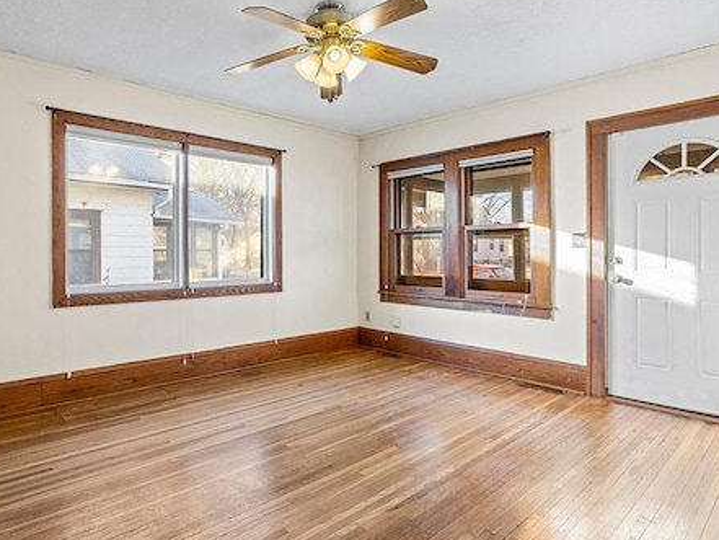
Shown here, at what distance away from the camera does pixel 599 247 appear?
438cm

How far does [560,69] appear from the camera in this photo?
4.17 m

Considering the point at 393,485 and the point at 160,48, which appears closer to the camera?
the point at 393,485

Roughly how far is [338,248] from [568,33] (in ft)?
11.0

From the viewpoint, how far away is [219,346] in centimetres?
474

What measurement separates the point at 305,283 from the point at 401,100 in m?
2.25

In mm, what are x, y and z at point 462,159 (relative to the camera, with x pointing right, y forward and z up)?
(1040, 5260, 1160)

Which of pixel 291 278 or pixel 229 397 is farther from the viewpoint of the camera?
pixel 291 278

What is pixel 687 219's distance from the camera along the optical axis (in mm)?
3977

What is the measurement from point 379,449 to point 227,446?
3.10 feet

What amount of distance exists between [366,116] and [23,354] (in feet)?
13.2

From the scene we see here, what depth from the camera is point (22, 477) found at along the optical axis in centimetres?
239

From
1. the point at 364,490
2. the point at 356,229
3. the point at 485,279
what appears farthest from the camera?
the point at 356,229

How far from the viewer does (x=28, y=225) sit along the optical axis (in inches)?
135

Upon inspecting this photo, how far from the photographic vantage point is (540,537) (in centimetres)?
217

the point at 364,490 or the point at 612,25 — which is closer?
the point at 364,490

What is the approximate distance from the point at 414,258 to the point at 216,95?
291cm

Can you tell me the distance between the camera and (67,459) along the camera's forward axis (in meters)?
2.63

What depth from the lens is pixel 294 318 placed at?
18.1ft

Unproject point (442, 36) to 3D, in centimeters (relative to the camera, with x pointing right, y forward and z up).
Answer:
(55, 343, 160)

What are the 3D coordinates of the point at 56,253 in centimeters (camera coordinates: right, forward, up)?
(-242, 356, 13)

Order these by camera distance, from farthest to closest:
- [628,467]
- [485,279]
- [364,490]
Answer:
[485,279] > [628,467] > [364,490]

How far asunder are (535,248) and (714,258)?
129 cm
